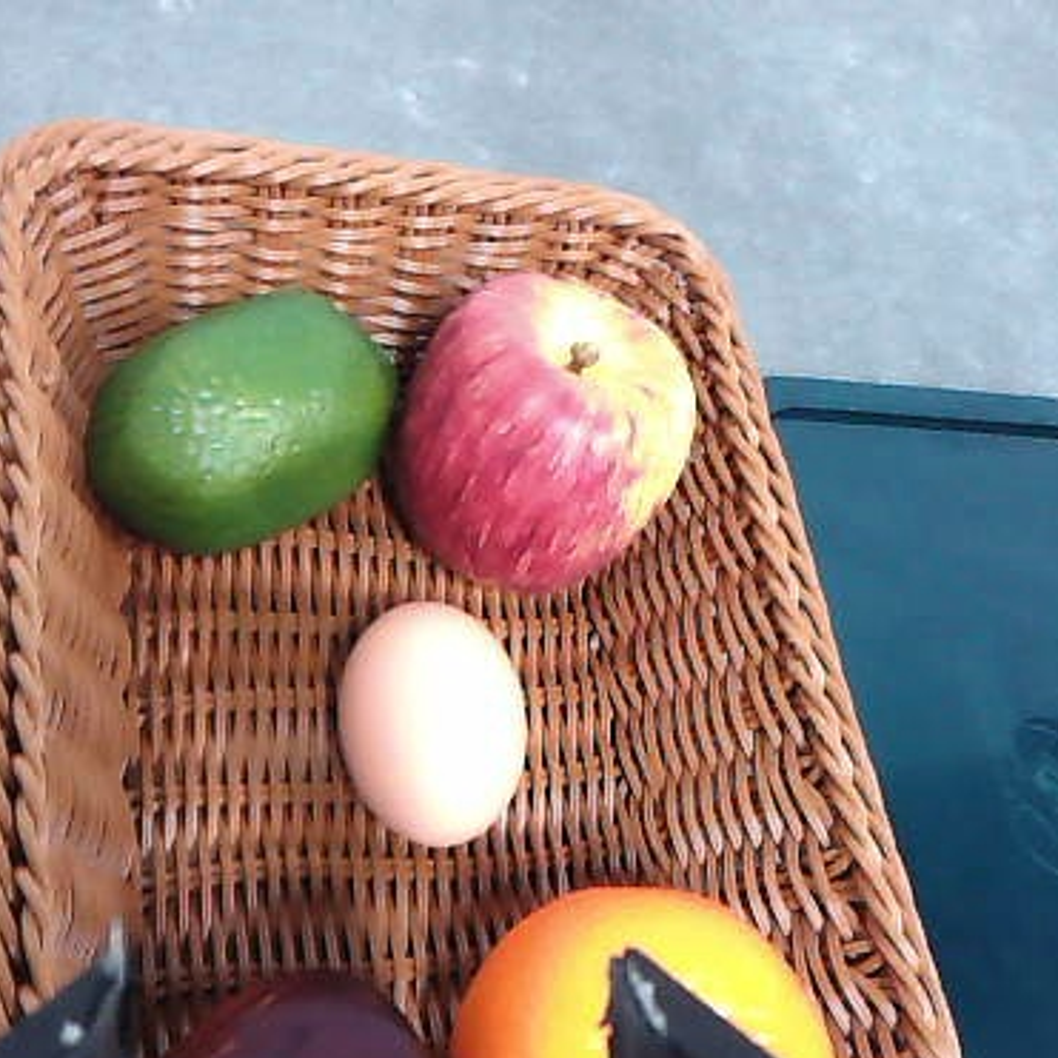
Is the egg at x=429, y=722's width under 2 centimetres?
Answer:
No
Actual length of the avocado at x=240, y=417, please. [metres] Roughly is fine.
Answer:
Roughly 0.08 metres
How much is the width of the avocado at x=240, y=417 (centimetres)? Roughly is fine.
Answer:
Roughly 5 centimetres
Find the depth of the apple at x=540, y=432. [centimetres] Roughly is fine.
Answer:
Roughly 30 centimetres
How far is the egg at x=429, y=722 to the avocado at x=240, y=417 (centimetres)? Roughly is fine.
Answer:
Roughly 8 centimetres
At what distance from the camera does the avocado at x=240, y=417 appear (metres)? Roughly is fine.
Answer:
Roughly 0.29 metres
